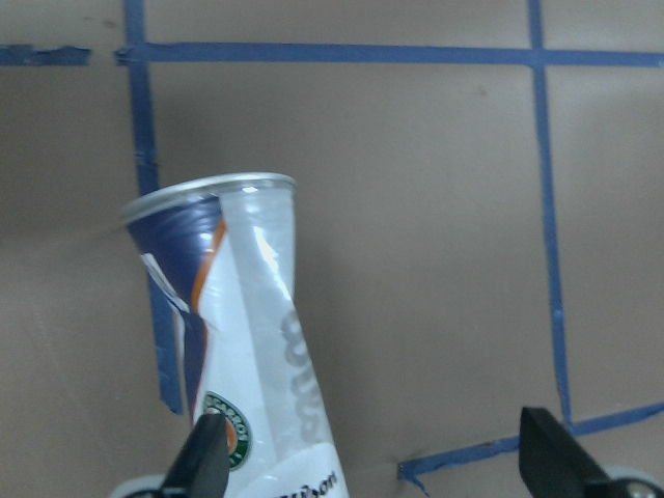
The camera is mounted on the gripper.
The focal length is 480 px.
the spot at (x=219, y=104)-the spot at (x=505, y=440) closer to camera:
the spot at (x=219, y=104)
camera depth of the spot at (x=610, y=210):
321 millimetres
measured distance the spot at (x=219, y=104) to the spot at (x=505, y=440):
262 millimetres
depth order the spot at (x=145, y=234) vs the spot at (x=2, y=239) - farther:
the spot at (x=2, y=239)
